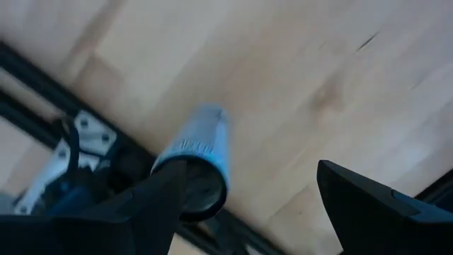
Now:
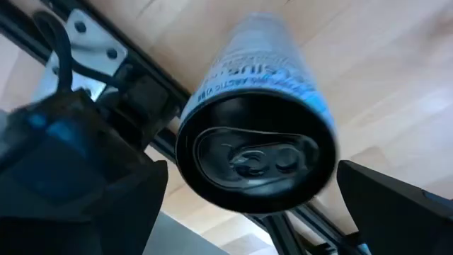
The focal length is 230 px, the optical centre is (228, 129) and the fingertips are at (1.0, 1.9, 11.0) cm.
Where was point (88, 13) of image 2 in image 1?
[90, 113]
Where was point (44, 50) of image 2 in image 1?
[55, 141]
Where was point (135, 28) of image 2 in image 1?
[122, 120]
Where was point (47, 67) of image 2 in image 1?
[55, 152]
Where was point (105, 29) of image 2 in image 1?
[101, 122]
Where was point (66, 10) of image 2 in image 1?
[74, 114]
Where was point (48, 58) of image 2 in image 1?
[56, 145]
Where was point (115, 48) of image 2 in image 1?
[107, 134]
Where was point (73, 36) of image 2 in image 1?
[79, 131]
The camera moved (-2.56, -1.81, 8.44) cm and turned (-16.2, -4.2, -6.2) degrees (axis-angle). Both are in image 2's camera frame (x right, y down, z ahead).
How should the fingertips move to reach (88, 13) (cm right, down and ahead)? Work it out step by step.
In image 1: (90, 113)
Lens distortion: small
Without the rotation = (90, 113) rotated by (16.2, 4.2, 6.2) degrees = (109, 32)
Parallax in x = 109 - 88 = 21 px
Pixels from centre = 109 - 228 = -119 px
Depth = (focal length * move right - pixels from centre * move ahead) / parallax = (230 * (-2.56) - (-119) * 8.44) / 21 = (-588.8 - (-1004.36)) / 21 = 415.56 / 21 = 19.8 cm
Right of the camera ~ -12.2 cm
Down from the camera ~ -10.1 cm
From the fingertips = (right, down, depth) - fingertips = (-12.2, -10.1, 19.8) - (1.0, 1.9, 11.0) = (-13.2, -12.0, 8.8) cm
Between the fingers? no
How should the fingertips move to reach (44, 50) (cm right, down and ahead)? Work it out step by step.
In image 1: (55, 141)
Lens distortion: small
Without the rotation = (55, 141) rotated by (16.2, 4.2, 6.2) degrees = (78, 58)
Parallax in x = 78 - 44 = 34 px
Pixels from centre = 78 - 228 = -150 px
Depth = (focal length * move right - pixels from centre * move ahead) / parallax = (230 * (-2.56) - (-150) * 8.44) / 34 = (-588.8 - (-1266)) / 34 = 677.2 / 34 = 19.9 cm
Right of the camera ~ -16.1 cm
Down from the camera ~ -7.0 cm
From the fingertips = (right, down, depth) - fingertips = (-16.1, -7.0, 19.9) - (1.0, 1.9, 11.0) = (-17.1, -8.9, 8.9) cm
Between the fingers? no
